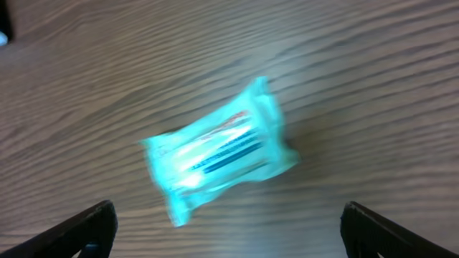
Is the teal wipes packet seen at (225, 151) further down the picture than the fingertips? no
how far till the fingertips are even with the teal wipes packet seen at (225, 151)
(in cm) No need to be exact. 8 centimetres
